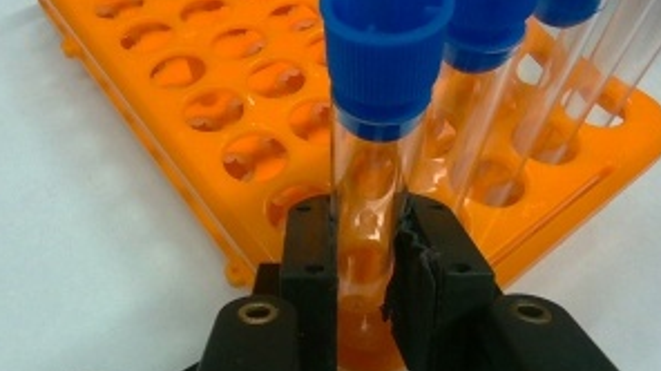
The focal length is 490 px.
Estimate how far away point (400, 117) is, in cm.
6.3
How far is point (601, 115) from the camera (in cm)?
14.1
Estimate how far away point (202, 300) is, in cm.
16.4
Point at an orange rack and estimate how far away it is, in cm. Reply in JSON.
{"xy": [188, 27], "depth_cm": 16.5}
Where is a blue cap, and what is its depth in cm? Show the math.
Pixel: (387, 3)
Edges: (327, 51), (441, 51)
Apparent size = 441 - 327 = 114 px
True size ~ 1.3 cm
Distance from the camera = focal length * true size / apparent size = 490 * 1.3 / 114 = 5.6 cm
